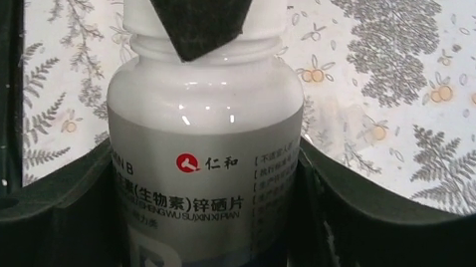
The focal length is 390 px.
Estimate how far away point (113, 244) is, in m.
0.107
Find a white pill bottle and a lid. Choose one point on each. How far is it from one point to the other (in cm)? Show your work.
White pill bottle: pixel (206, 128), depth ≈ 8.1 cm
Lid: pixel (264, 22), depth ≈ 8.3 cm
Offset in the image plane ≈ 2.5 cm
Depth offset = 8.3 - 8.1 = 0.2 cm
Total distance = √(offset in the image plane² + depth offset²) = √(2.5² + 0.2²) = 2.5 cm
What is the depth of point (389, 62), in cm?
29.8
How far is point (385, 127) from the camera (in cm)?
28.8
